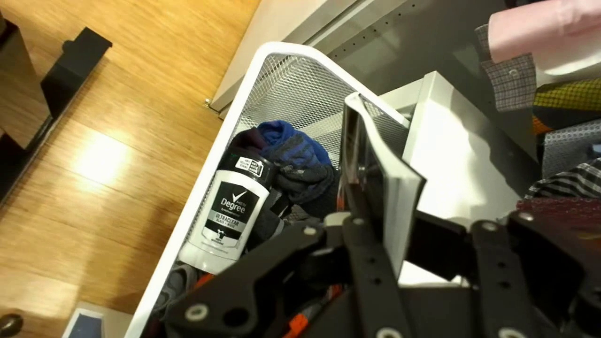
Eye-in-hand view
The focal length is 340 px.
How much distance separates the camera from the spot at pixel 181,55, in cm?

119.6 cm

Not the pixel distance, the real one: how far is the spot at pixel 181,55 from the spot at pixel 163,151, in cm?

34.7 cm

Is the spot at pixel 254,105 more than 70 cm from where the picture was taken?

No

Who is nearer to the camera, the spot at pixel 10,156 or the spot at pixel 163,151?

The spot at pixel 10,156

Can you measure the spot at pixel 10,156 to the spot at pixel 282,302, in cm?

98.2 cm

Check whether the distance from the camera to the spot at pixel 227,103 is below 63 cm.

No

